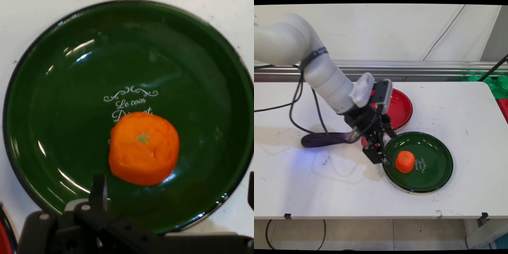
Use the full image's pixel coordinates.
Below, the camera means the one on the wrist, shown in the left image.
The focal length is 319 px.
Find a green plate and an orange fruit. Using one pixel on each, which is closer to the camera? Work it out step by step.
Green plate: at (53, 105), depth: about 31.5 cm
Orange fruit: at (144, 148), depth: about 25.3 cm
Comparison: 25.3 < 31.5
Closer: orange fruit
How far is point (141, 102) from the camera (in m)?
0.315
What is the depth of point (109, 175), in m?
0.294
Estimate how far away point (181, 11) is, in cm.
31.1
